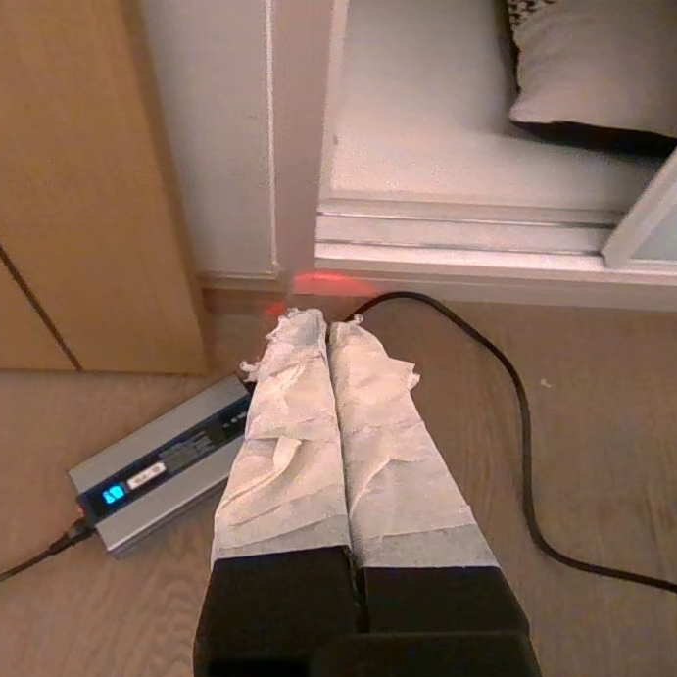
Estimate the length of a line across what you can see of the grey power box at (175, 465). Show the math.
True size ≈ 10.3 cm
Opposite edges: (149, 422), (196, 500)
Apparent size = sqrt((196 - 149)^2 + (500 - 422)^2) = 91 px
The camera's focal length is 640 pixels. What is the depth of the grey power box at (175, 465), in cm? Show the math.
Distance from the camera = focal length * true size / apparent size = 640 * 10.3 / 91 = 72.4 cm
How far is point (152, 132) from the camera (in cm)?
43.8
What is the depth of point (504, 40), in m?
0.929
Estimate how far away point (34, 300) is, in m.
0.640
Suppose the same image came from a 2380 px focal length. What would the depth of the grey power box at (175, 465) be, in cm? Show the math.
Distance from the camera = focal length * true size / apparent size = 2380 * 10.3 / 91 = 269.4 cm
